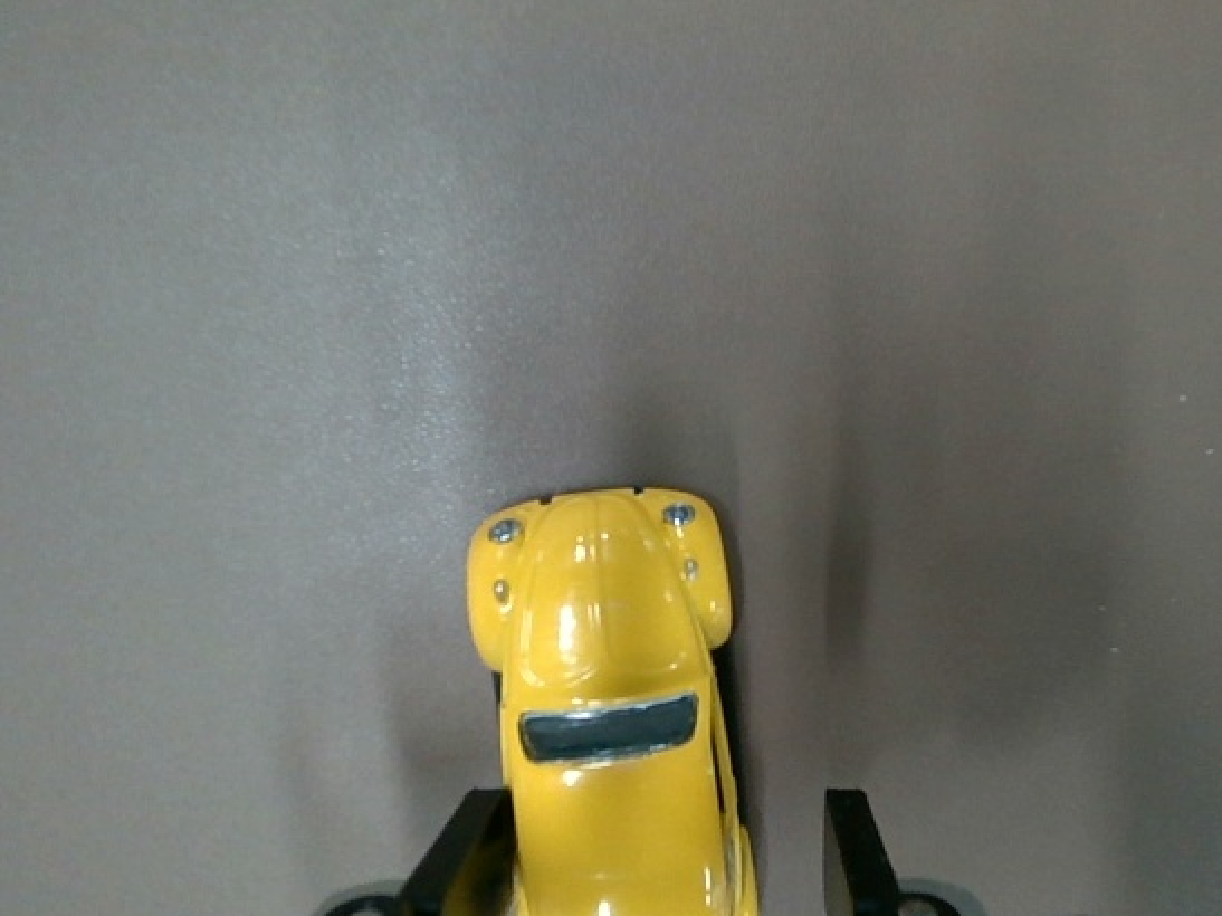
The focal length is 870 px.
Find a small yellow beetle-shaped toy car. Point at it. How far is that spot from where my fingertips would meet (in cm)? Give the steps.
Where the fingertips would meet: pixel (667, 828), depth ≈ 16.4 cm
Small yellow beetle-shaped toy car: pixel (611, 738), depth ≈ 14.3 cm
Forward = object depth − fingertip depth = 14.3 − 16.4 = -2.1 cm
Right of the fingertips ≈ -0.8 cm
Down from the fingertips ≈ -2.3 cm
Distance = √(forward² + right² + down²) = √((-2.1)² + (-0.8)² + (-2.3)²) = 3.2 cm
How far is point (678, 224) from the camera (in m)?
0.167
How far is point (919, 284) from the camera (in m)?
0.173
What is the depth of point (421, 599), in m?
0.169
